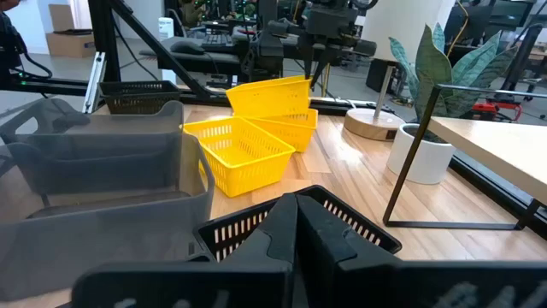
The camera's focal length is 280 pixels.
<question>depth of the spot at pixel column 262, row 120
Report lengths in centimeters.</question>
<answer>I'd estimate 49.4 centimeters.</answer>
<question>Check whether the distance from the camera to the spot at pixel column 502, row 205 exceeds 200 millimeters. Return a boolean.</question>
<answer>True</answer>
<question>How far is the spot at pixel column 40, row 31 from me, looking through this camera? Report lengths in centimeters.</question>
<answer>The spot at pixel column 40, row 31 sits about 353.0 centimeters away.</answer>
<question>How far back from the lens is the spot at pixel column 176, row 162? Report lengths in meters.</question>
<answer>The camera is 0.364 meters from the spot at pixel column 176, row 162.</answer>
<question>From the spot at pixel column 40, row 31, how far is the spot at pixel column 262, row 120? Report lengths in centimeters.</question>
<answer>Best guess: 448.7 centimeters.</answer>
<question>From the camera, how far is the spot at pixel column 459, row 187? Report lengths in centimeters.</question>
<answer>It's about 47.2 centimeters away.</answer>
